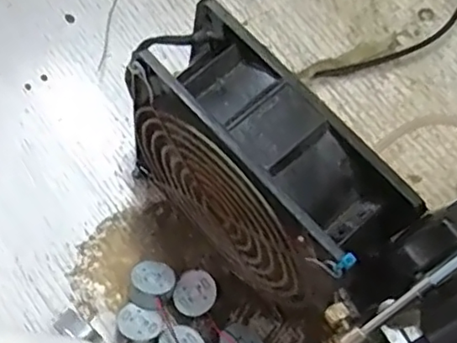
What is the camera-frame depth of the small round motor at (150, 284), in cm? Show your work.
Opposite edges: (152, 260), (152, 309)
Actual size parallel to the image plane ≈ 2.6 cm
Size in pixels = 309 - 260 = 49 px
Focal length ≈ 590 px
Distance from the camera = focal length · actual size / size in pixels = 590 · 2.6 / 49 = 31.3 cm
